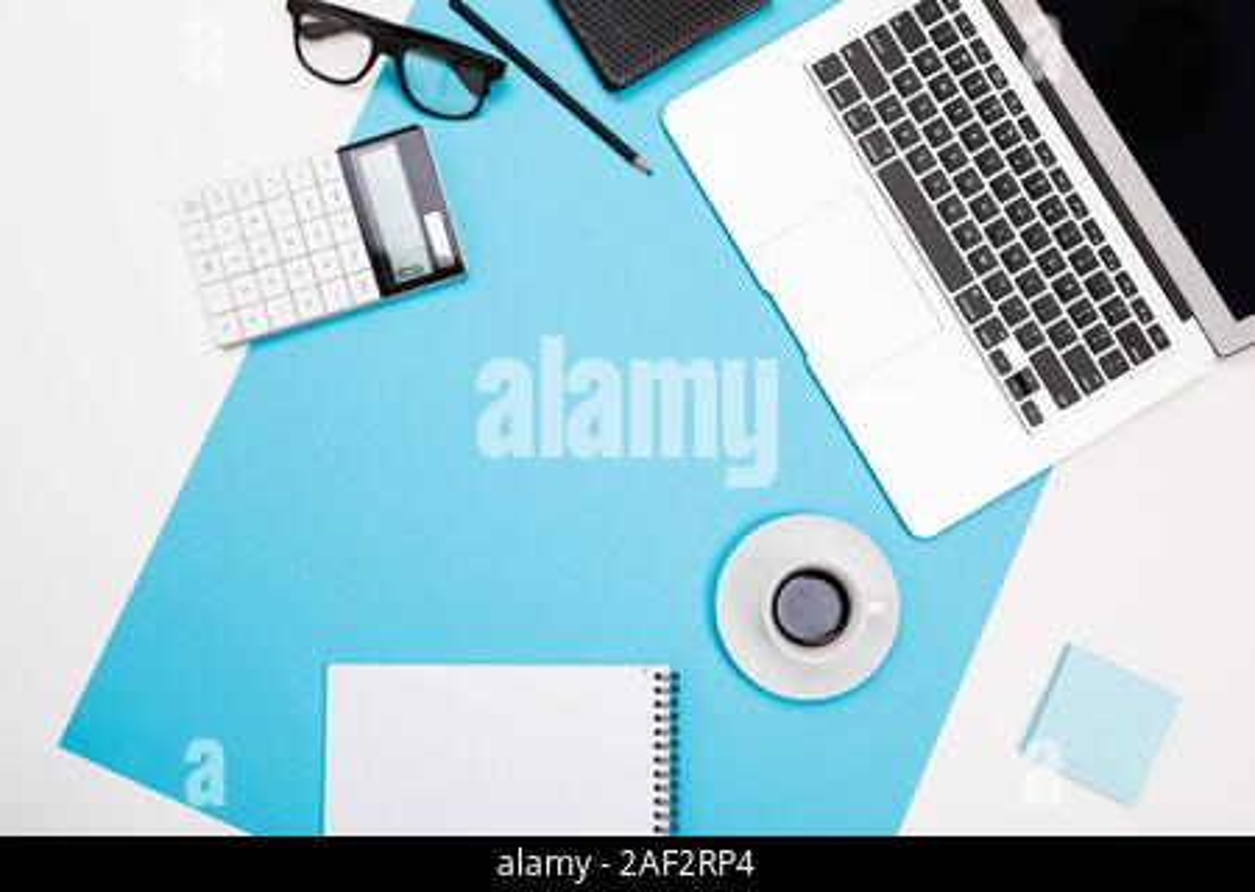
Is the breadth of the blue sticky note at <1100, 726> smaller than 100 mm?
A) Yes
B) No
=> A
How broad is the laptop trackpad at <846, 288>?
A) 103 mm
B) 61 mm
=> A
Measure the calculator display at <402, 210> for me, longest side.
A) 97 mm
B) 62 mm
=> A
Please report the distance between the lens and the calculator at <319, 238>.
A) 1705 mm
B) 4212 mm
C) 2680 mm
D) 1085 mm
=> D
